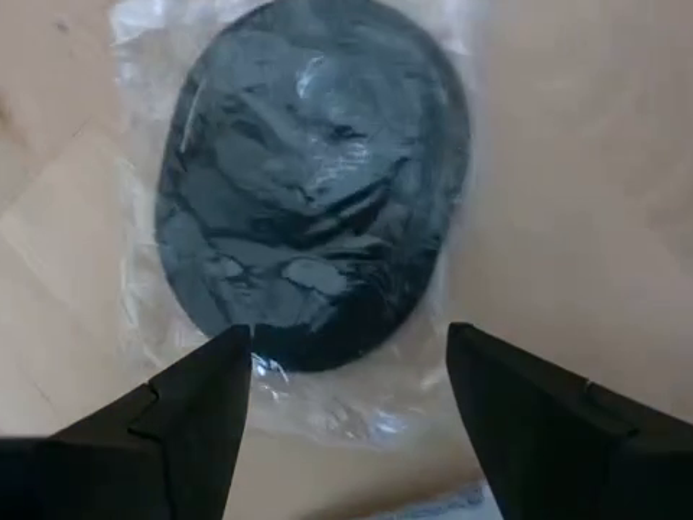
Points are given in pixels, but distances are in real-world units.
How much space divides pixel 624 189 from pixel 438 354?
66 mm

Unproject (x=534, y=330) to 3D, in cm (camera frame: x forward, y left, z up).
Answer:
(13.5, -5.2, -2.0)

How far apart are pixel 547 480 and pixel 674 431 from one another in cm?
1.9

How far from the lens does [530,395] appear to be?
75 millimetres

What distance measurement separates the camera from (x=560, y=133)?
0.127m

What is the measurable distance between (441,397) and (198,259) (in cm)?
8.2

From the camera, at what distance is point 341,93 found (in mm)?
122

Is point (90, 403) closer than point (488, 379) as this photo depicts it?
No

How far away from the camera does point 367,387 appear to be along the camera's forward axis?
0.140 meters

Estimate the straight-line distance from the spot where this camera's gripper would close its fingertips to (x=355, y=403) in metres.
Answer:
0.040

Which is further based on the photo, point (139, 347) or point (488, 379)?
point (139, 347)

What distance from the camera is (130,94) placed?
13.1 centimetres

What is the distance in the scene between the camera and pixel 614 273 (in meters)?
0.132

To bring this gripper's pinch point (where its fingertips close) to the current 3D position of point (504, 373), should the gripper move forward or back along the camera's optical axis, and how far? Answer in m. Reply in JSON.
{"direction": "back", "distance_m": 0.027}

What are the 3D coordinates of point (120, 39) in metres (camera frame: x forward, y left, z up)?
(0.129, 0.066, 0.064)

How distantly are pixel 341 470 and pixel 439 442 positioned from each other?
0.032 metres

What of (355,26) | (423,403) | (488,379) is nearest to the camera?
(488,379)

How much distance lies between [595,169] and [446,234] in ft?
0.136

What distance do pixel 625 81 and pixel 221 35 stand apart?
0.349 feet

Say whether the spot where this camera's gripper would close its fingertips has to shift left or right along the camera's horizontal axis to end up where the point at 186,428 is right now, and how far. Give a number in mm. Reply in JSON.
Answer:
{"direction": "left", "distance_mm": 22}

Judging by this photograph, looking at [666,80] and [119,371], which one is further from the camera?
[119,371]

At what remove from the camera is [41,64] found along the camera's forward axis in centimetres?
13.1

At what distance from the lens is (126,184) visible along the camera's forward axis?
135 mm

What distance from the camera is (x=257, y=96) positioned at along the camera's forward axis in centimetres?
12.3

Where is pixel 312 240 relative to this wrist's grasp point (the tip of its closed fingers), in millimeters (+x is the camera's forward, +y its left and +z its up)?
(20, 10, 24)

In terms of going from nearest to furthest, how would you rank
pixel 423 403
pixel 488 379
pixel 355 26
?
pixel 488 379 → pixel 355 26 → pixel 423 403

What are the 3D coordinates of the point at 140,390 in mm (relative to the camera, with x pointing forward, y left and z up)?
(68, 32, -20)
